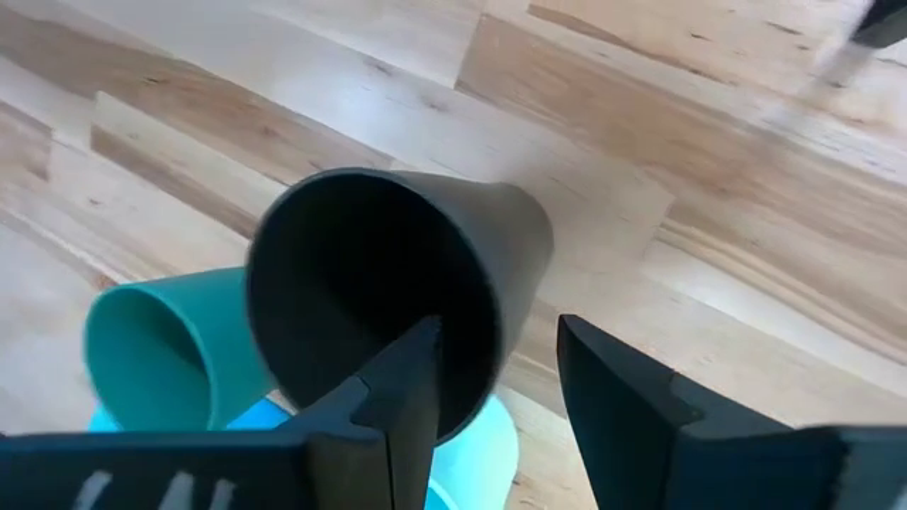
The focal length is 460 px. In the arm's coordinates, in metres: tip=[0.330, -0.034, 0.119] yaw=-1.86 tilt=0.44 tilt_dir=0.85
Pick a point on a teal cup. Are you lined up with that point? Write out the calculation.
Teal cup: pixel (180, 376)
Spot straight below the gripper: (585, 251)
Gap right in the image ~ -0.195 m
Gap up in the image ~ -0.068 m
Image right, in the arm's axes = (cos(yaw), sin(yaw)) = (cos(-1.86), sin(-1.86)) = (-0.285, -0.958)
Image up, in the arm's axes = (-sin(yaw), cos(yaw)) = (0.958, -0.285)
Move = gap right * image right + gap up * image up = -0.195 * (-0.285, -0.958) + (-0.068) * (0.958, -0.285) = (-0.010, 0.206) m
New position = tip + move = (0.330, -0.034) + (-0.010, 0.206) = (0.320, 0.172) m
Length of the move = sqrt((-0.010)**2 + 0.206**2) = 0.206 m
Lined up (within 0.02 m)? 0.206 >= 0.02, so no
